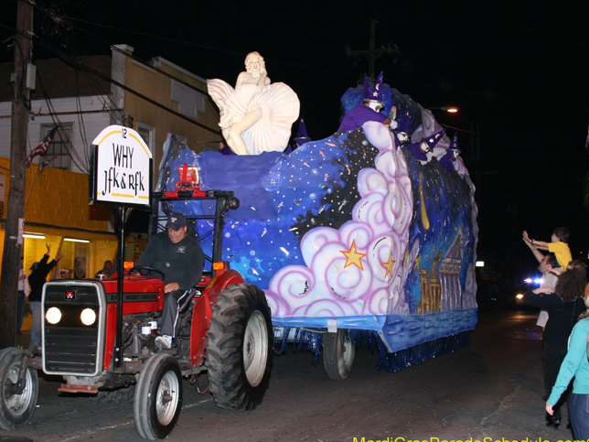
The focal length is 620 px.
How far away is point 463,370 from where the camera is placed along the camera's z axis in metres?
10.4

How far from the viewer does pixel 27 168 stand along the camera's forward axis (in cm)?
1544

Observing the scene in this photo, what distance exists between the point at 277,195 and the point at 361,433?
3553 mm

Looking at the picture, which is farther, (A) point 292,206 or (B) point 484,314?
(B) point 484,314

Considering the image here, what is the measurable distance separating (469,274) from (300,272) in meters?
6.13

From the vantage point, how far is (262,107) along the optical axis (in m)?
9.97

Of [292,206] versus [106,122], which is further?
[106,122]

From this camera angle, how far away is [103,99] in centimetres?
2045

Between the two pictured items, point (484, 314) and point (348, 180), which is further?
point (484, 314)

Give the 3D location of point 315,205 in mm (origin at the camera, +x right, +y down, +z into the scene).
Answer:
(296, -216, 8540)

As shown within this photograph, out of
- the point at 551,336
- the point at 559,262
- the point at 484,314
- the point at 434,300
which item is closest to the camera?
the point at 551,336

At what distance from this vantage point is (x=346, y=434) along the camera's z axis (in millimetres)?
6167

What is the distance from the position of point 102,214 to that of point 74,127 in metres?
4.40

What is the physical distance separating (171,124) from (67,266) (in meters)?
7.83

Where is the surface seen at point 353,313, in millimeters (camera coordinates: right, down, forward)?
(793, 1244, 8344)

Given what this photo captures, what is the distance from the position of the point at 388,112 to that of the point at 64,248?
442 inches

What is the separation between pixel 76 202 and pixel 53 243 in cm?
140

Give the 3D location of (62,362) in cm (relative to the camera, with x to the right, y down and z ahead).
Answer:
(-219, 134, 578)

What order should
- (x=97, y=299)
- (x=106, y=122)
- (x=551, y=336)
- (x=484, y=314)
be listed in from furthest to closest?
(x=484, y=314) > (x=106, y=122) > (x=551, y=336) > (x=97, y=299)

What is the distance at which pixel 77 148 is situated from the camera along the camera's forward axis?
66.7ft

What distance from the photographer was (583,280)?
6802 millimetres

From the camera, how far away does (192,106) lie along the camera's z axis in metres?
24.4

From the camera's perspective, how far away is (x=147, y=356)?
617 centimetres
